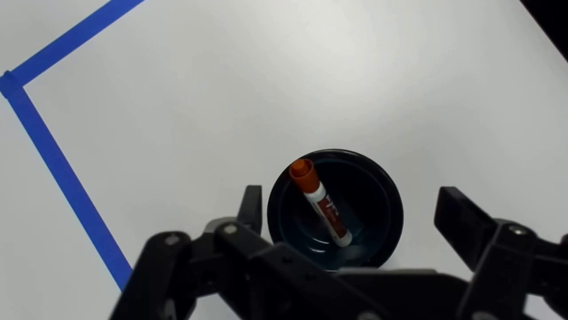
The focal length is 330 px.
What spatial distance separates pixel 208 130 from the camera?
0.357m

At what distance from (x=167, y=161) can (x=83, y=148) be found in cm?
10.0

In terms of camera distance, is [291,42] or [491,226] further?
[291,42]

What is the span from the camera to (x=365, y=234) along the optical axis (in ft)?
0.997

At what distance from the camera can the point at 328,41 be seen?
1.144 ft

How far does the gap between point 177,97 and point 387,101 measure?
0.746 feet

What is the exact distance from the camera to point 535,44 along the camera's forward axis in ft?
1.075

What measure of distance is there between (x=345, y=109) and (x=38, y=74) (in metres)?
0.356

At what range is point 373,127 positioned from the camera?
34.0 centimetres

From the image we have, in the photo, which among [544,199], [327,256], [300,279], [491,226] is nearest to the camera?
[300,279]

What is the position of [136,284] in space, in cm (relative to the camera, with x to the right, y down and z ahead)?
(-4.0, 3.3, 8.8)

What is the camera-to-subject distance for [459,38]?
33.5 centimetres

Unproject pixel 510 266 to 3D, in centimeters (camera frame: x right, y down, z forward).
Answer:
(6.2, 2.9, 9.0)

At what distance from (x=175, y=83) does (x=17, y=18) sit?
0.212m

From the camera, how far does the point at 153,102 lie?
1.196ft

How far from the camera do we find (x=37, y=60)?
38.0 centimetres

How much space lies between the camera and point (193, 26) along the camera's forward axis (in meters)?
0.364

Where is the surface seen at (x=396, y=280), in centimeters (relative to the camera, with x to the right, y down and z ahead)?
(3.2, 3.4, 9.3)

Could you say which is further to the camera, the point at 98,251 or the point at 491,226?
the point at 98,251

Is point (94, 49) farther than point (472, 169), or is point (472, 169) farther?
point (94, 49)

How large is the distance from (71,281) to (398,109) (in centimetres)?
40.4

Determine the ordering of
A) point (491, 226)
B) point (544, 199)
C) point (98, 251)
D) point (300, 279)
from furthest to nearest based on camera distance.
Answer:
point (98, 251)
point (544, 199)
point (491, 226)
point (300, 279)

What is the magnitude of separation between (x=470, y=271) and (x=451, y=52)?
22.3 centimetres
